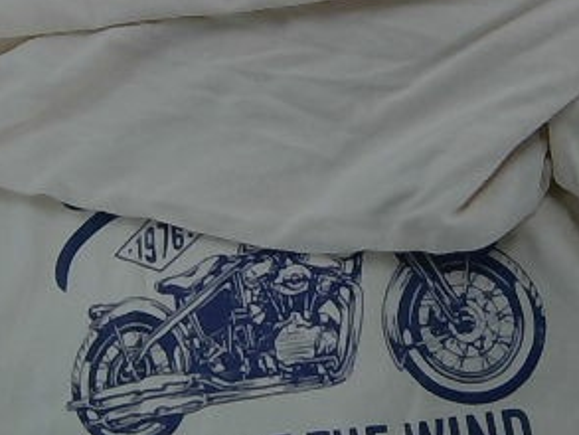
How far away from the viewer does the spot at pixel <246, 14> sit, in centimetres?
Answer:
Around 35.0 centimetres.
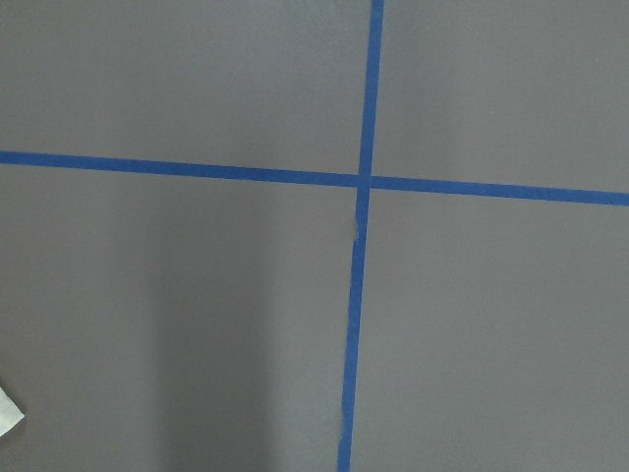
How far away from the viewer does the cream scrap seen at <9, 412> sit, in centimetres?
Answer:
Around 34.7 centimetres.
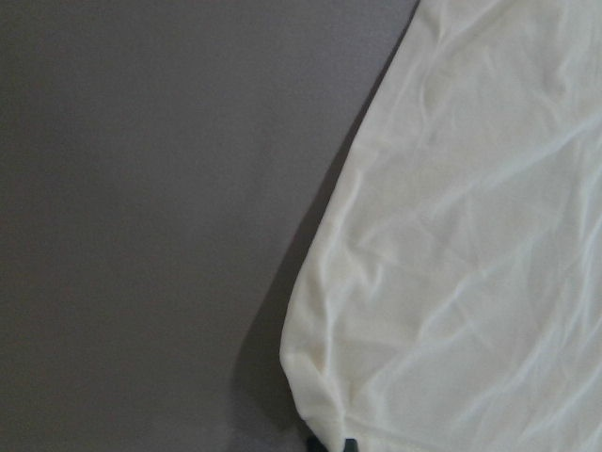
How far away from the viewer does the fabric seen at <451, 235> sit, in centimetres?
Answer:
Around 18.3 centimetres.
